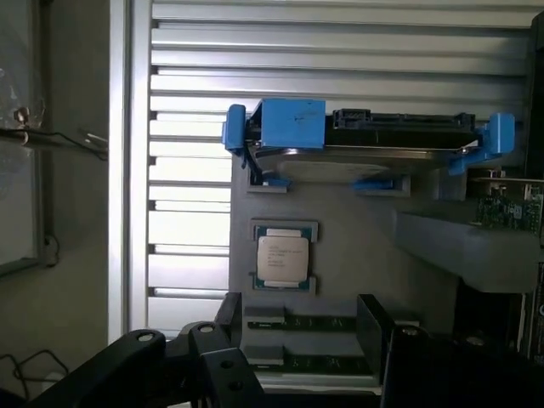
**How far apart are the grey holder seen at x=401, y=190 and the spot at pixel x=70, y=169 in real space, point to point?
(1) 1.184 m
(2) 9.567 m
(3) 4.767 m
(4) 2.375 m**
(1) 1.184 m

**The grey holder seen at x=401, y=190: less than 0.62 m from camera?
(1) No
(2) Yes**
(2) Yes

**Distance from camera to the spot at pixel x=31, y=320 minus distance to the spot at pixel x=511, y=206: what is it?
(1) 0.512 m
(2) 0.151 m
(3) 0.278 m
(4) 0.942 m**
(4) 0.942 m

